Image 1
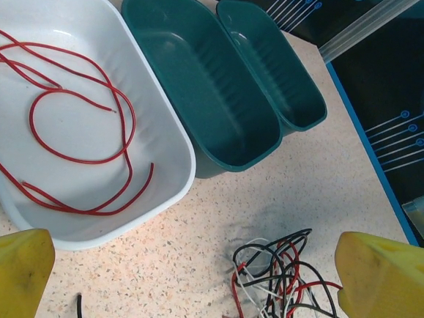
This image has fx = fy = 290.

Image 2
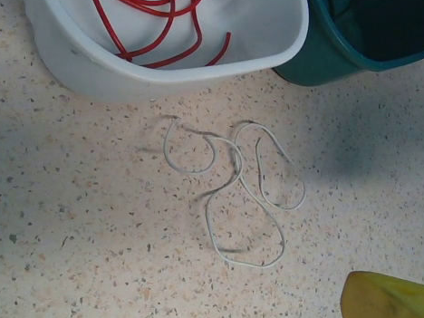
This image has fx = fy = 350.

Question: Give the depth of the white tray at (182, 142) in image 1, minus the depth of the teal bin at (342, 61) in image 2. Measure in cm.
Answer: 4.5 centimeters

